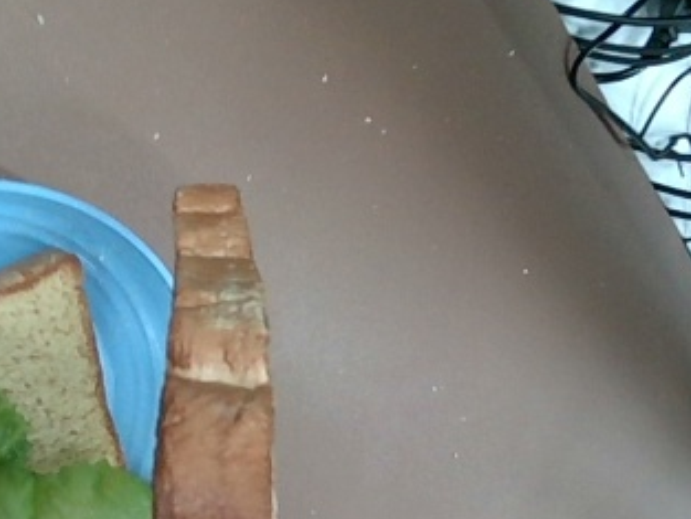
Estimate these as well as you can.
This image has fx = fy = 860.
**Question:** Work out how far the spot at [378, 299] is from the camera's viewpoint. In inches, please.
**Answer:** approx. 18.1in

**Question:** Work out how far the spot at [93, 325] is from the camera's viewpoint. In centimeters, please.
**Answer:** approx. 32.4cm

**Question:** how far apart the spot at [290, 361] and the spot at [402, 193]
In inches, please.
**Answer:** approx. 4.2in

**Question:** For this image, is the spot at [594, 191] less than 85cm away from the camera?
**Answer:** yes

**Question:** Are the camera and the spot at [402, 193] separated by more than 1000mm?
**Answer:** no

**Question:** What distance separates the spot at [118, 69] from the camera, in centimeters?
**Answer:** approx. 32.7cm

